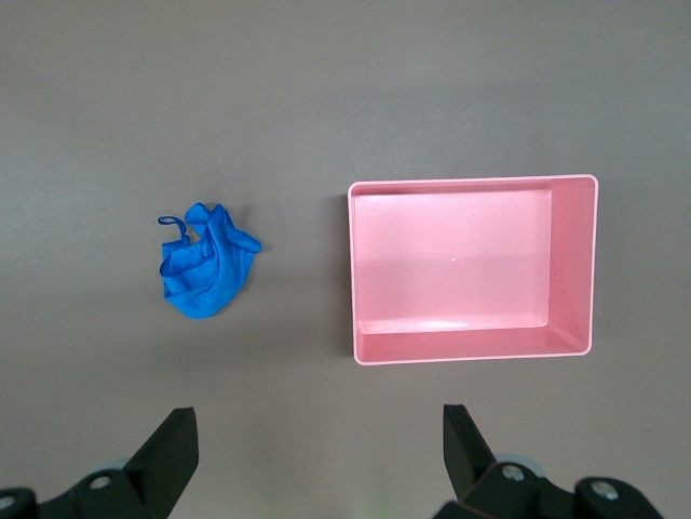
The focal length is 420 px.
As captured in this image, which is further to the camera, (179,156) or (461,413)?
(179,156)

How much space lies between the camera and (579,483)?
0.10 m

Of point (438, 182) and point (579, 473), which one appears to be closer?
point (438, 182)

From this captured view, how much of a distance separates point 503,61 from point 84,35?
1.969 ft

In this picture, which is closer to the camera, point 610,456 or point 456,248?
point 456,248

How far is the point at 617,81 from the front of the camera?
0.60 metres

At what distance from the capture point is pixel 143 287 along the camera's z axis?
640 mm

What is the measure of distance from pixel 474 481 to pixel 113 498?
91mm

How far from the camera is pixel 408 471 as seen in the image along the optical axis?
685 millimetres

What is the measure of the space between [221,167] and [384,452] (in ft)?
1.70

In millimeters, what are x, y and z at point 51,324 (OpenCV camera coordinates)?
(-463, 99, 645)

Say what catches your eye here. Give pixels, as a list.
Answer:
- empty pink bin (362,271)

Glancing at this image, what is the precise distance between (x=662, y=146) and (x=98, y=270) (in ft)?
2.86

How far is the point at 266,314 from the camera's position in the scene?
0.65 metres

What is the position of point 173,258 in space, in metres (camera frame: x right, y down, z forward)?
(-0.258, -0.003, 0.616)

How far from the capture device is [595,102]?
1.996 ft

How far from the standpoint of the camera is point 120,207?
623mm

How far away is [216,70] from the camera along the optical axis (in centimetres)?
59.7
